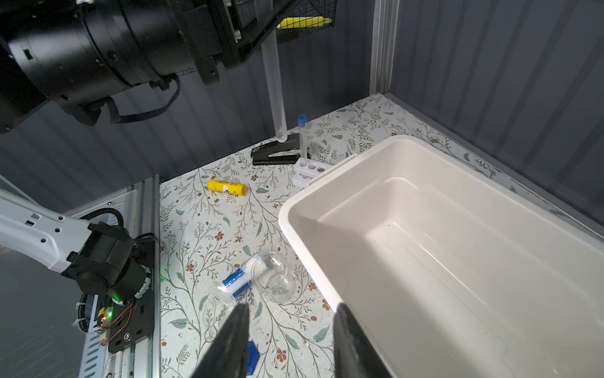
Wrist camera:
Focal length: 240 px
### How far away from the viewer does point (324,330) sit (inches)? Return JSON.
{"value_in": 15.1}

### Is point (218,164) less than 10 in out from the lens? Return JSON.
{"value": false}

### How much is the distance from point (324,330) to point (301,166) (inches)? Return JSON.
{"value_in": 11.8}

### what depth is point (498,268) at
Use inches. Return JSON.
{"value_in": 13.0}

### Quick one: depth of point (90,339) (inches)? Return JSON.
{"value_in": 16.4}

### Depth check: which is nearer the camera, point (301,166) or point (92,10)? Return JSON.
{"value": "point (92,10)"}

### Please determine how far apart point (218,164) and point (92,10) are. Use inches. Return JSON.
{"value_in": 20.8}

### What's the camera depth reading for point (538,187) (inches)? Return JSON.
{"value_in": 19.5}

